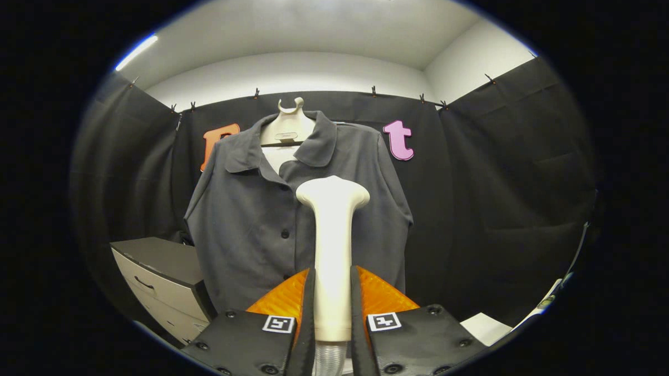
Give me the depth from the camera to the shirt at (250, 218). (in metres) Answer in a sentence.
From the viewpoint of this photo, the shirt at (250, 218) is 0.326 metres away.

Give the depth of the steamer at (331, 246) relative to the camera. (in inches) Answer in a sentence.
The steamer at (331, 246) appears at a camera distance of 5.7 inches.

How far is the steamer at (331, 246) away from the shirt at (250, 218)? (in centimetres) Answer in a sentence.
The steamer at (331, 246) and the shirt at (250, 218) are 24.5 centimetres apart.

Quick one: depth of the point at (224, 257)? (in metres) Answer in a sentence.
The range from the camera to the point at (224, 257) is 0.303 metres.

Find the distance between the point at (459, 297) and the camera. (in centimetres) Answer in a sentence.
From the viewpoint of this photo, the point at (459, 297) is 77.2 centimetres away.

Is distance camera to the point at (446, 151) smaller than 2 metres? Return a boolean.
true

